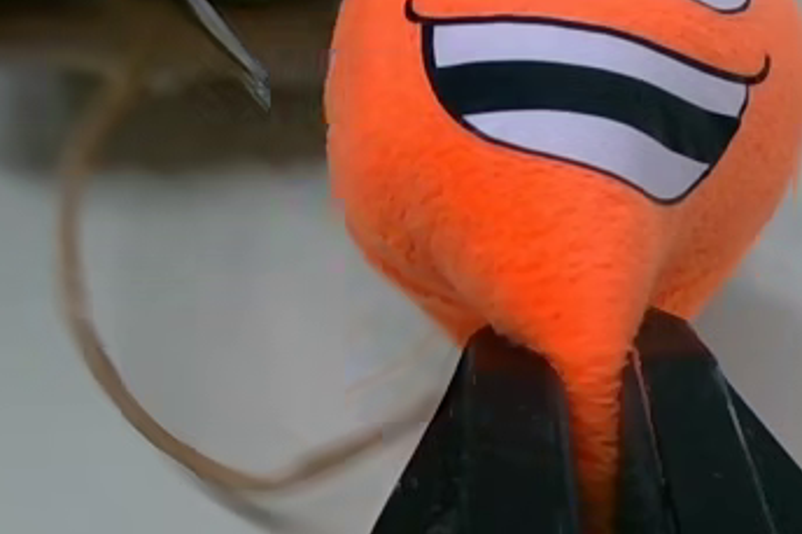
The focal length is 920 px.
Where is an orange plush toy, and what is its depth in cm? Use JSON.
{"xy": [570, 71], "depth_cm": 9.9}
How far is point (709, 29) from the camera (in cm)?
10.9
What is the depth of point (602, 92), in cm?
9.8
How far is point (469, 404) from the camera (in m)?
0.076
